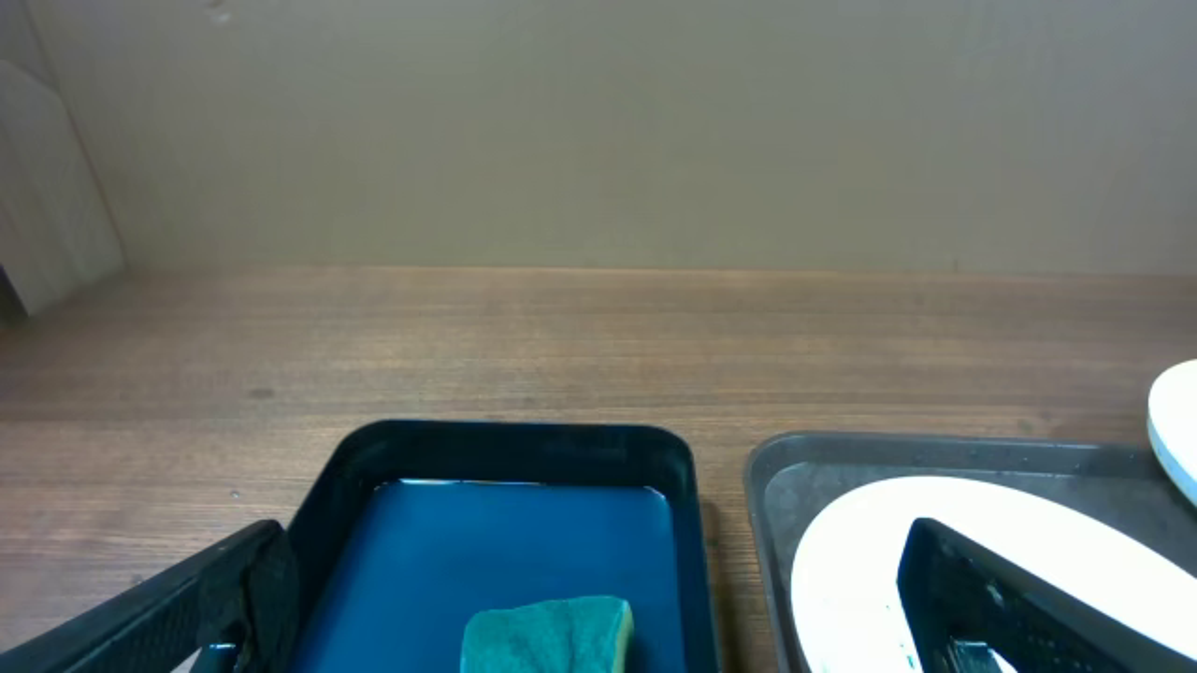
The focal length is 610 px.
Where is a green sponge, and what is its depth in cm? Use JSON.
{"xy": [563, 636], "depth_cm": 23.1}
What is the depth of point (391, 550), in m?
0.308
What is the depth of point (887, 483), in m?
0.317
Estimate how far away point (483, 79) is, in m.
0.539
